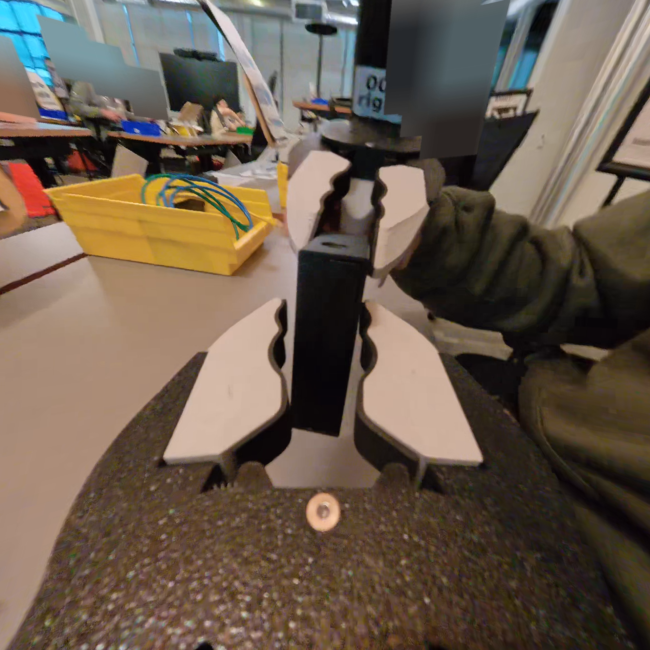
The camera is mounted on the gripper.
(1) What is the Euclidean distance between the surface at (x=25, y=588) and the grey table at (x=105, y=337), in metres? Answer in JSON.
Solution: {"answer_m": 0.23}
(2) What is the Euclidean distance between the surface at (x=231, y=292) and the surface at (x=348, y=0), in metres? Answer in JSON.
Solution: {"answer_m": 6.58}
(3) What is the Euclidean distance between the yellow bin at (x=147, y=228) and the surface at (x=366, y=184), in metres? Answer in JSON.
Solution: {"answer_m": 0.39}
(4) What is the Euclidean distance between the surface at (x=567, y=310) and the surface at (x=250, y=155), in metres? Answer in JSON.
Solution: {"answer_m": 4.69}
